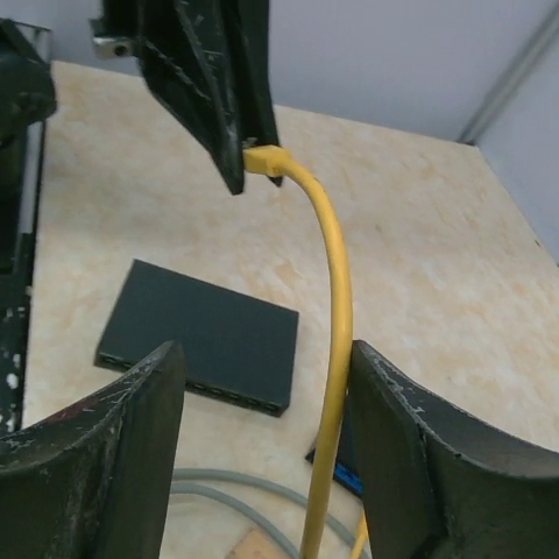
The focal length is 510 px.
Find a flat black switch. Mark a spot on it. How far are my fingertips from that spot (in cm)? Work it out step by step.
Where the fingertips would meet: at (266, 352), depth ≈ 14.9 cm
Flat black switch: at (199, 338), depth ≈ 41.7 cm
Forward = object depth - fingertip depth = 41.7 - 14.9 = 26.8 cm
Right of the fingertips ≈ -6.2 cm
Down from the fingertips ≈ 2.5 cm
Straight-line distance = √(forward² + right² + down²) = √(26.8² + (-6.2)² + 2.5²) = 27.6 cm
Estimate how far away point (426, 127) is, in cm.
91.9
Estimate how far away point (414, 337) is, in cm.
54.4
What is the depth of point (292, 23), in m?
0.71
